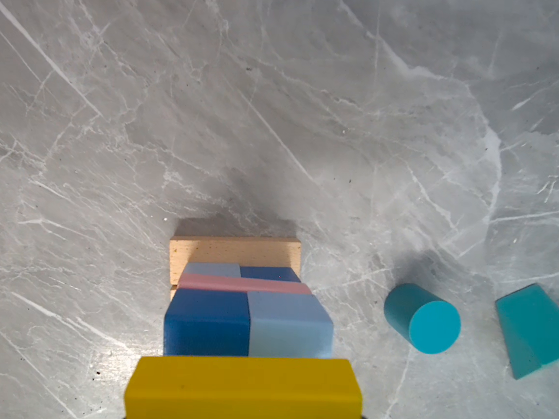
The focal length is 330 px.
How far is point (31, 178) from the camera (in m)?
0.19
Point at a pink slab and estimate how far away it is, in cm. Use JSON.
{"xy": [192, 281], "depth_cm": 14.8}
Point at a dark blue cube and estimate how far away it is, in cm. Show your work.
Pixel: (208, 315)
Edge pixels: (164, 321), (249, 323)
Apparent size = √((249 - 164)² + (323 - 321)²) = 85 px
Real size ≈ 2.9 cm
Distance = focal length × real size / apparent size = 330 × 2.9 / 85 = 11.3 cm
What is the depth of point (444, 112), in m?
0.19
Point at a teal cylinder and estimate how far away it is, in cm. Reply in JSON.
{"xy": [423, 317], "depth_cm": 18.2}
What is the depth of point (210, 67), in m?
0.18
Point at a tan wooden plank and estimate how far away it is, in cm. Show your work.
Pixel: (276, 252)
Edge pixels: (170, 261), (301, 253)
Apparent size = √((301 - 170)² + (261 - 253)²) = 131 px
Real size ≈ 7.5 cm
Distance = focal length × real size / apparent size = 330 × 7.5 / 131 = 18.9 cm
